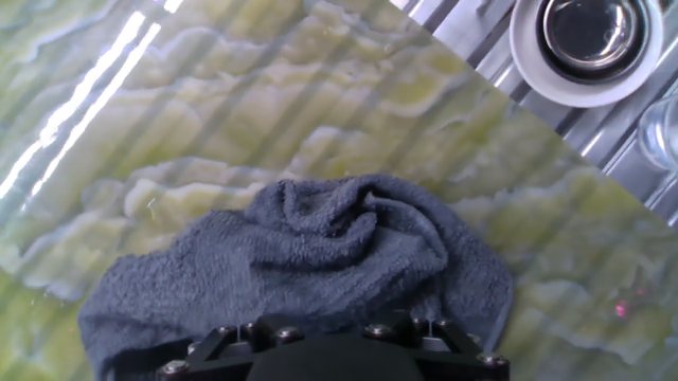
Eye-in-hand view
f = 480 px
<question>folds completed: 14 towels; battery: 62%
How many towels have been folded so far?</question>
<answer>14 towels have been folded so far.</answer>
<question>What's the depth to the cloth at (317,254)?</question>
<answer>Approximately 26.5 centimeters.</answer>
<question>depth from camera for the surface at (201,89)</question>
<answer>Close to 35.1 centimeters.</answer>
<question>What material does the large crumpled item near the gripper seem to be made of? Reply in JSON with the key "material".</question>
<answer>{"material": "terry fabric"}</answer>
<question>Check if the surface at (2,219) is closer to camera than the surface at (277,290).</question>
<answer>nope</answer>
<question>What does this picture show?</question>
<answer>A crumpled grey-blue cloth lies in front of a black gripper on a glossy green and cream patterned surface, with a white bowl and other dishes on a metal rack or drainer at the top right.</answer>
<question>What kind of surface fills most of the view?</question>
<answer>A glossy, marble-patterned surface</answer>
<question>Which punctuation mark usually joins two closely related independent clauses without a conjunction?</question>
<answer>The semicolon</answer>
